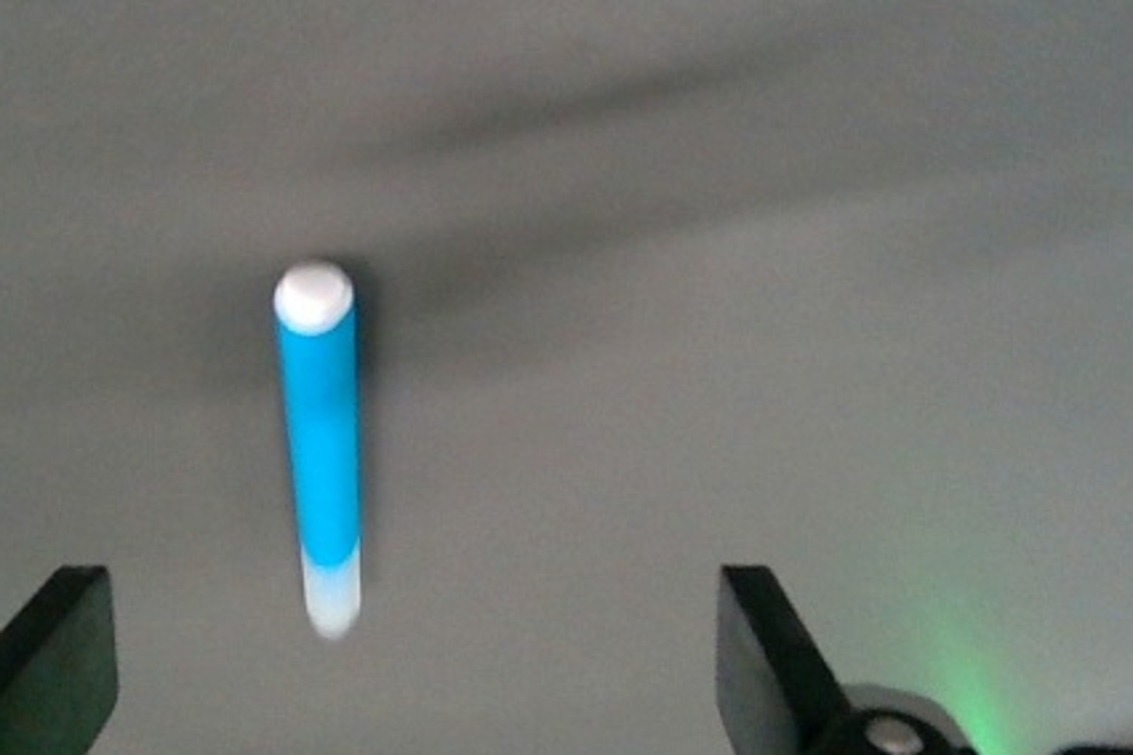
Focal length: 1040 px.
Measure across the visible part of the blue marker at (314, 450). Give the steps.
Physical span ≈ 1.5 cm
Edge pixels: (291, 453), (357, 447)
Span in the image = √((357 − 291)² + (453 − 447)²) = 66 px
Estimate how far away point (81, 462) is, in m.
0.25
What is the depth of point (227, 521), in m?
0.27
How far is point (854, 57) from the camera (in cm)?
18.0
